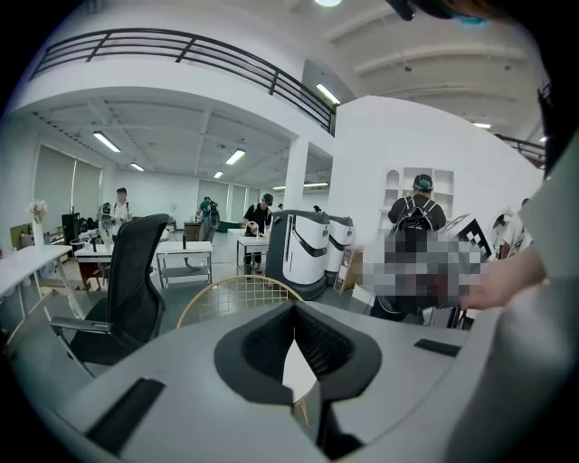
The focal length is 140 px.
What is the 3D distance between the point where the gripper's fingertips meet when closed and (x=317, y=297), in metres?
1.787

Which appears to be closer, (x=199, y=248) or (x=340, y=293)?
(x=199, y=248)

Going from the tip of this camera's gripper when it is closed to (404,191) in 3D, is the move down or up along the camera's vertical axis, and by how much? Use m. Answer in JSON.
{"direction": "up", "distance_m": 0.625}

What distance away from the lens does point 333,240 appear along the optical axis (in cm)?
192.9

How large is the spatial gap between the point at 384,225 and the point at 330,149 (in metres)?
1.840

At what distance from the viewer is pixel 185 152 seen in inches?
119.23

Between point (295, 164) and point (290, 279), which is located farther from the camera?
point (295, 164)

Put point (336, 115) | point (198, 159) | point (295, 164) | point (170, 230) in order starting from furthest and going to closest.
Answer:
point (170, 230) > point (198, 159) > point (336, 115) > point (295, 164)

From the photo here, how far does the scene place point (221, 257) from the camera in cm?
323.4

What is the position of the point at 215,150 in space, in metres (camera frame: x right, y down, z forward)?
(-2.091, -2.281, 3.147)

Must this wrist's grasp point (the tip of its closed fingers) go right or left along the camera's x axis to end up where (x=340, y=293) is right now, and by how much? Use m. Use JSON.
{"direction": "right", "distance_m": 0.692}

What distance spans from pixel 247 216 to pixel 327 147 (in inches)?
82.20

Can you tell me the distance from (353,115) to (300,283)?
3206 millimetres

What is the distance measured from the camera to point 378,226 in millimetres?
1784

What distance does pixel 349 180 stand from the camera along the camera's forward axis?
2.269 metres

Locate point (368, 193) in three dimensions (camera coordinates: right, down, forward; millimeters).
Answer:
(1236, -633, 1989)

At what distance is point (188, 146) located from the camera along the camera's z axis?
273.0 centimetres

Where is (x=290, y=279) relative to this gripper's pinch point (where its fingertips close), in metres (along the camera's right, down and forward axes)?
(-0.019, 0.497, 1.449)

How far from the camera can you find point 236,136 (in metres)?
2.459

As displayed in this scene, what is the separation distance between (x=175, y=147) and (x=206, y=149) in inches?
34.57

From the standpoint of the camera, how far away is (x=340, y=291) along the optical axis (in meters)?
1.816

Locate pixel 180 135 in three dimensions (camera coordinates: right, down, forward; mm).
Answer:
(-2463, -2176, 2135)

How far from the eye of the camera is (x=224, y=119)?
186.0 cm

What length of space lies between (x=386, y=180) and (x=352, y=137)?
1.196m

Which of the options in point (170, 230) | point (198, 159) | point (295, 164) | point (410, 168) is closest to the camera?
point (410, 168)

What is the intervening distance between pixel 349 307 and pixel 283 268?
37.93 inches

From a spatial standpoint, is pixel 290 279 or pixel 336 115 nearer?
pixel 290 279
